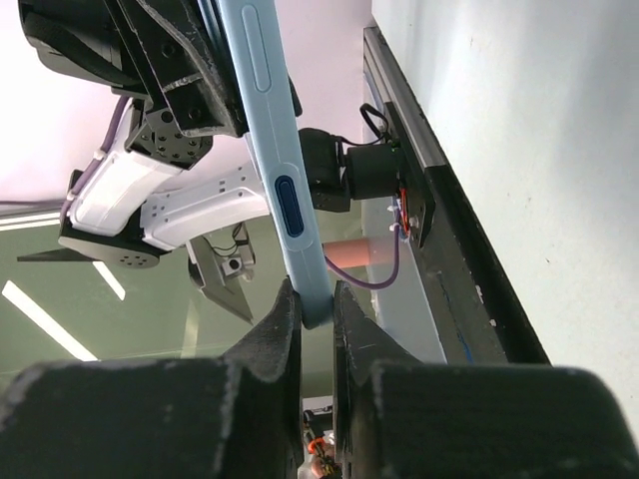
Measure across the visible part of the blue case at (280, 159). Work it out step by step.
Actual span ≈ 1.2 cm
Opposite edges: (256, 166), (300, 155)
Span in pixels = sqrt((300 - 256)^2 + (166 - 155)^2) = 45 px
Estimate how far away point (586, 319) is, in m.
0.174
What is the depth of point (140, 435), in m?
0.030
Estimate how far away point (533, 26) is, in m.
0.187
